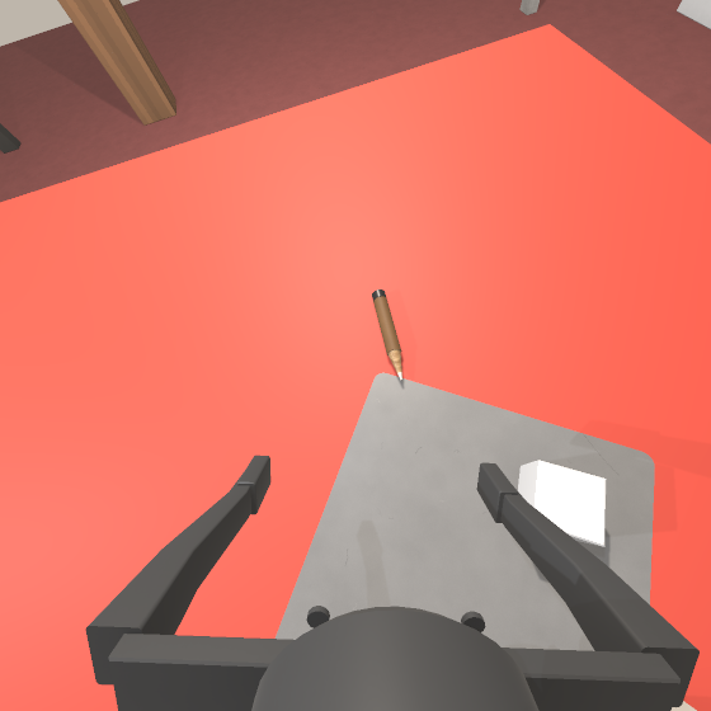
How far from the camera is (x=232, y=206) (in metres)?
0.466

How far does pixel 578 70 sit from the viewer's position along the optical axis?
0.483m

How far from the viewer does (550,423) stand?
28.0 centimetres

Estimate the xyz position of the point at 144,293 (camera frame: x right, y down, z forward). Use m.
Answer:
(-0.278, -0.081, 0.418)

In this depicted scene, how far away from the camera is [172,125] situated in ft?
6.040

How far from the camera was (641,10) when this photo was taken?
1.644 m

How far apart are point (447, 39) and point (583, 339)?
2336mm

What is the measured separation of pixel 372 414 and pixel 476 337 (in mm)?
133

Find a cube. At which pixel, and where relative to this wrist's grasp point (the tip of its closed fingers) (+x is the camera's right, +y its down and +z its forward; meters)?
[566,499], offset (0.136, 0.039, 0.056)

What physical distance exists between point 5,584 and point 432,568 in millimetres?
384

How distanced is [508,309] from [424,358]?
10.4 centimetres

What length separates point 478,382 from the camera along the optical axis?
12.00 inches

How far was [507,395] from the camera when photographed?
296mm

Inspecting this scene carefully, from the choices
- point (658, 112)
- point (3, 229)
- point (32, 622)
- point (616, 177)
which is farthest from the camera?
point (3, 229)

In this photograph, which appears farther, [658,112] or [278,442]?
[658,112]

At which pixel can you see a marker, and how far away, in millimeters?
(387, 329), 326 millimeters

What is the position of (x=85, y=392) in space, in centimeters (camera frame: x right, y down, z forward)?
(-31.1, 4.3, 36.5)

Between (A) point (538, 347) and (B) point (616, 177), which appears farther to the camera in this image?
(B) point (616, 177)

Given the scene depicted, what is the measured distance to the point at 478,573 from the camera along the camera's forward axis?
243 millimetres
